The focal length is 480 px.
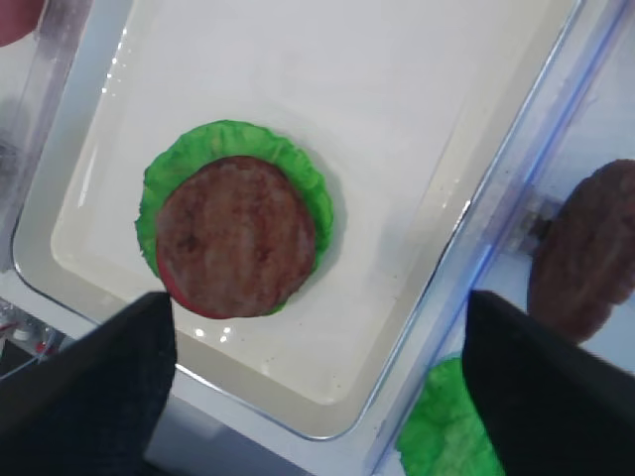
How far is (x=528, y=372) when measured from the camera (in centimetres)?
9.0

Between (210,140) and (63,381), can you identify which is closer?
(63,381)

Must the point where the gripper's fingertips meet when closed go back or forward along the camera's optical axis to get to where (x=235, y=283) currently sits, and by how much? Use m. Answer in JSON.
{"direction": "forward", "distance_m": 0.154}

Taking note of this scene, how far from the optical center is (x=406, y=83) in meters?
0.28

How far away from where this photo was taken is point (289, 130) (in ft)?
0.99

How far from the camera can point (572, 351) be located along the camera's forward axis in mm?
89

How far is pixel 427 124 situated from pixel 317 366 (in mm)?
170

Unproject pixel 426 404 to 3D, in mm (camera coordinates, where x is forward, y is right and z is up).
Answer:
(296, 64, -111)

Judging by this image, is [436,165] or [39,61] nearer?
[436,165]

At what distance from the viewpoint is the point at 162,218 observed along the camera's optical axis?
284mm

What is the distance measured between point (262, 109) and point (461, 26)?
4.95 inches

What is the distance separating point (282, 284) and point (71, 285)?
0.17 metres

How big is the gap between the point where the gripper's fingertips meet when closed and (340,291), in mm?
189

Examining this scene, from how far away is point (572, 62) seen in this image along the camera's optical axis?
0.878 feet

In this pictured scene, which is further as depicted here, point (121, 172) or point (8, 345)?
point (8, 345)

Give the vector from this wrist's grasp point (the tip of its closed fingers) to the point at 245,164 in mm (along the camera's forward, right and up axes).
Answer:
(148, -41, 58)

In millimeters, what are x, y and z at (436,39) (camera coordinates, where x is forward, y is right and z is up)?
(278, 66, 105)

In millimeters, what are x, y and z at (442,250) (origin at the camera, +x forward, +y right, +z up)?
(294, 74, -17)

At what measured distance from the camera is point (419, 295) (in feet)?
0.98

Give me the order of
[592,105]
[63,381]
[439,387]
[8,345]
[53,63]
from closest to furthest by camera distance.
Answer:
1. [63,381]
2. [592,105]
3. [439,387]
4. [53,63]
5. [8,345]

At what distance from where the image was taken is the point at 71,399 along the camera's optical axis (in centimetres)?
7.5

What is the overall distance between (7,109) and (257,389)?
0.26 metres

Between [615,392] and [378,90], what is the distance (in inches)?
9.37

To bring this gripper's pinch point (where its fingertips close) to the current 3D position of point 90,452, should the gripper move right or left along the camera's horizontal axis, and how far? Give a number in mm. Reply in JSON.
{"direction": "left", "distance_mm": 38}

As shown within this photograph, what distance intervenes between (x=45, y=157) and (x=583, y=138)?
1.073ft

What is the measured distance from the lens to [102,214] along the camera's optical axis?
33.8cm

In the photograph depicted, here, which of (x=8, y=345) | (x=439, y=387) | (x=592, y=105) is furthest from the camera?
(x=8, y=345)
